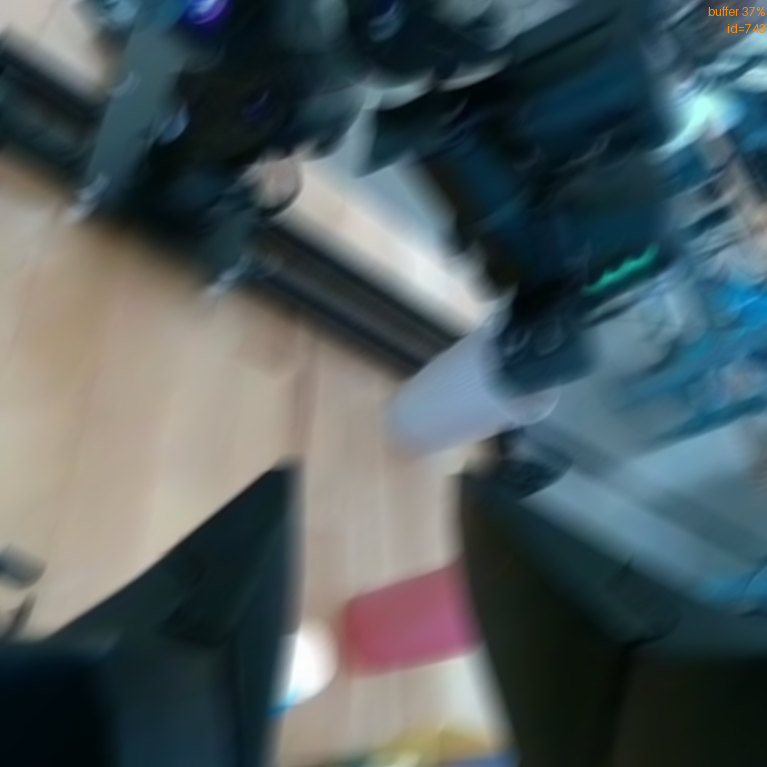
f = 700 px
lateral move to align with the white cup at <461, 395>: 0.093 m to the right
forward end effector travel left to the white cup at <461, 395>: 0.375 m
